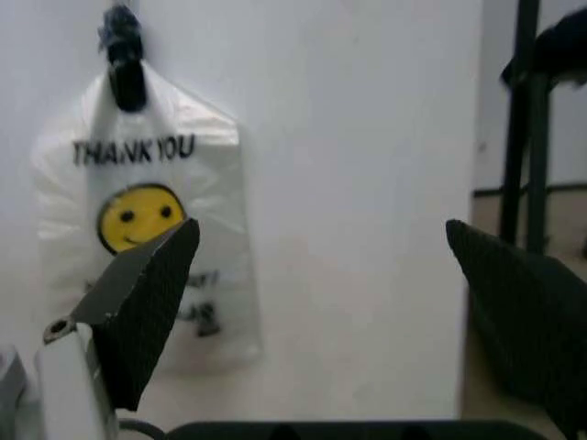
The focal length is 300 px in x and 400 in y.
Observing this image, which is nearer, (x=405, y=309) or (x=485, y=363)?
(x=405, y=309)

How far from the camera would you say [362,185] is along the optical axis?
18.41 inches

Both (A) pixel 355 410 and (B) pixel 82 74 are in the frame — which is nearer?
(B) pixel 82 74

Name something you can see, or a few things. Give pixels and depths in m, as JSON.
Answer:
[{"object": "garbage bag", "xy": [147, 212], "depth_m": 0.439}]

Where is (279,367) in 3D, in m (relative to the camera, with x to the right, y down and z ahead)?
(-0.020, 0.187, 0.509)

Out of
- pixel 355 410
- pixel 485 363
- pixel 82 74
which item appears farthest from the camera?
pixel 485 363

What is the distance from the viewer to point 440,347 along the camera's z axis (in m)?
0.518

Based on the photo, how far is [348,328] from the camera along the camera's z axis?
50.4 centimetres

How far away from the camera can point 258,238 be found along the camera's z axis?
0.473 meters

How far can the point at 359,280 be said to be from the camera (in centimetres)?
49.2

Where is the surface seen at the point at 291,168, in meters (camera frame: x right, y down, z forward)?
(0.000, -0.061, 0.458)

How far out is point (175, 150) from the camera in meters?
0.423

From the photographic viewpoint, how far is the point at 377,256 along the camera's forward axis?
0.487 meters

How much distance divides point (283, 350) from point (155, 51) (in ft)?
1.311

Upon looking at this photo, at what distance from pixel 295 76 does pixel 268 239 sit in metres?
0.190

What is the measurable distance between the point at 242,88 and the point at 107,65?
0.193 metres

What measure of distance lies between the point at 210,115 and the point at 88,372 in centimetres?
39.5

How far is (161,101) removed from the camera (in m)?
0.423
